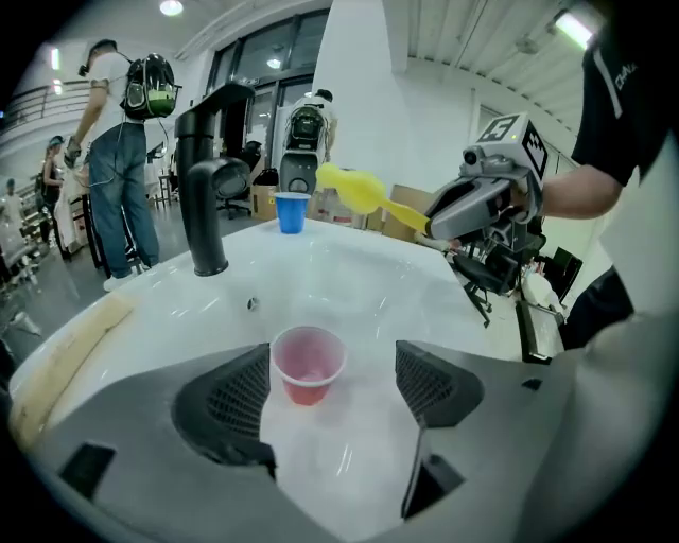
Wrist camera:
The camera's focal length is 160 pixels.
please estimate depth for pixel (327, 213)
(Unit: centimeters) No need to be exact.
176 cm
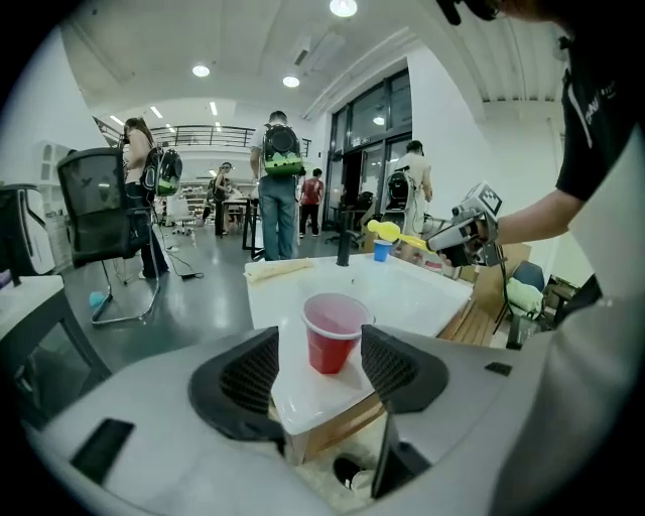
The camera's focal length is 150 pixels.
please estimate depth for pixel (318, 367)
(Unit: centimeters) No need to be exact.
16 cm
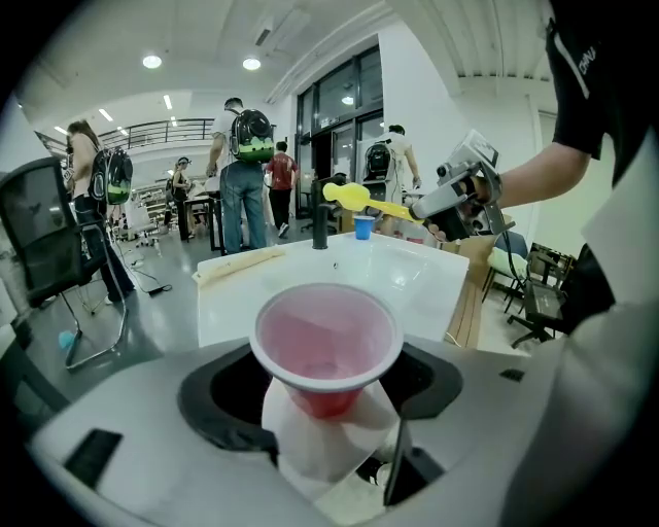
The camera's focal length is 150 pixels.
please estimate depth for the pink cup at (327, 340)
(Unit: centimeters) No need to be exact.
10 cm
